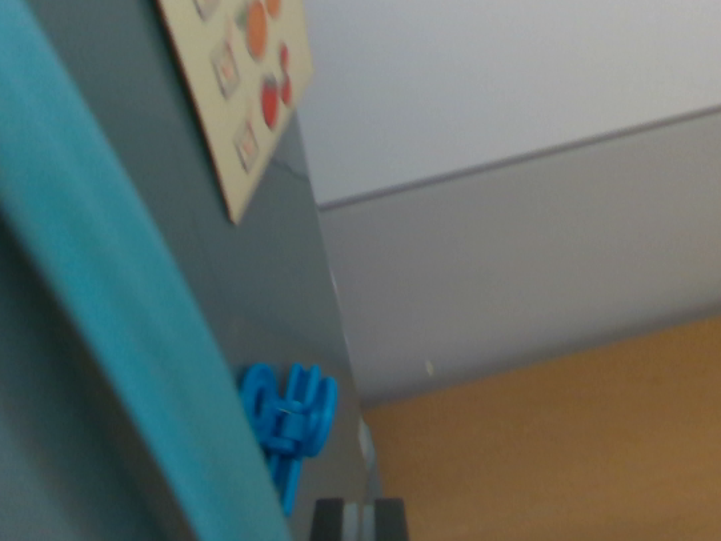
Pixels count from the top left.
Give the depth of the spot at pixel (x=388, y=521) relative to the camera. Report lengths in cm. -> It's about 13.7 cm away.
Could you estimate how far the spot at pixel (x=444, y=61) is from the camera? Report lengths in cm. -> Depth: 47.9 cm.
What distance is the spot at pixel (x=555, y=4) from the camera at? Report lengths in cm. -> 47.0 cm.
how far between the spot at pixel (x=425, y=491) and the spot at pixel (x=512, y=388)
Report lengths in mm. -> 114 mm or so.
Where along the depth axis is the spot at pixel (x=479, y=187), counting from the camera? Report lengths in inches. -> Close to 21.4 in.
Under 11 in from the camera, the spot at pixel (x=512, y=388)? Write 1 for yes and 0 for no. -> 0
